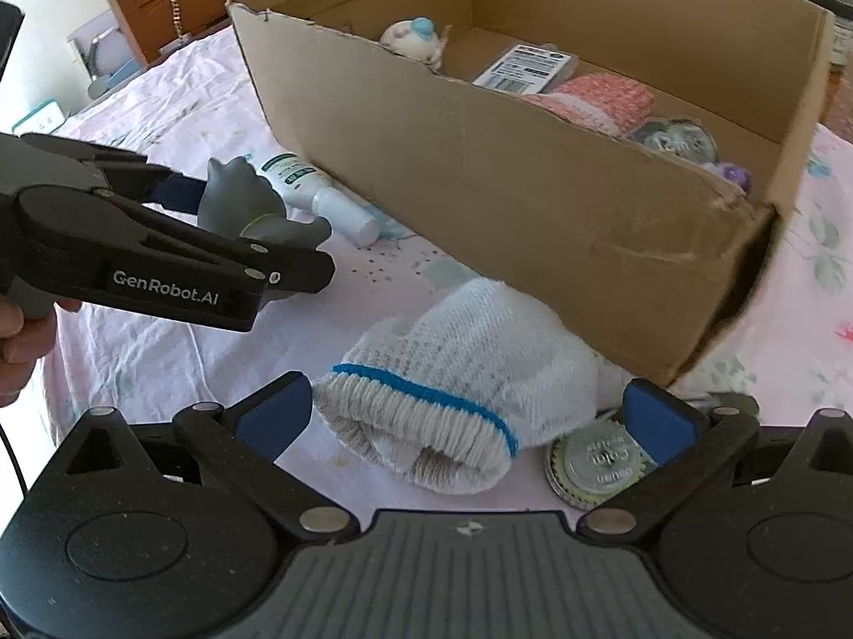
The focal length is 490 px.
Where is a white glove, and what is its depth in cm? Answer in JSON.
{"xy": [459, 380], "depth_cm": 14.0}
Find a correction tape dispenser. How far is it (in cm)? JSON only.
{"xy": [599, 462], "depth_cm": 15.8}
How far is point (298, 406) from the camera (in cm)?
11.8
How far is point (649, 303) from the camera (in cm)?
14.9
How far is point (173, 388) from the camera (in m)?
0.20
